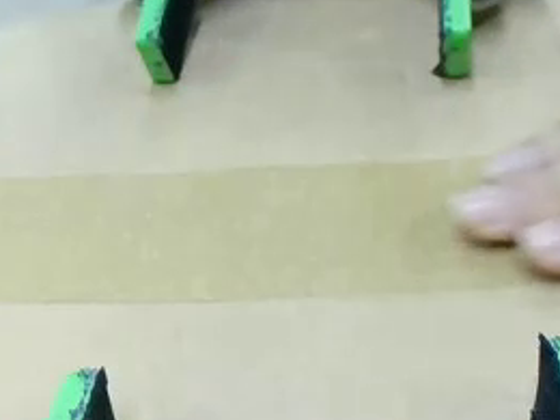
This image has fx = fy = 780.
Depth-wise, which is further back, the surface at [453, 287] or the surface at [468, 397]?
The surface at [453, 287] is further.
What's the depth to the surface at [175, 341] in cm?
Approximately 15.8cm.
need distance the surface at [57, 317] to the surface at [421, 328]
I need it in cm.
roughly 7.8cm
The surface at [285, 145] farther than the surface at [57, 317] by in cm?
3.0cm, approximately.
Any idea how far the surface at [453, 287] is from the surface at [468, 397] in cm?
~2.9cm
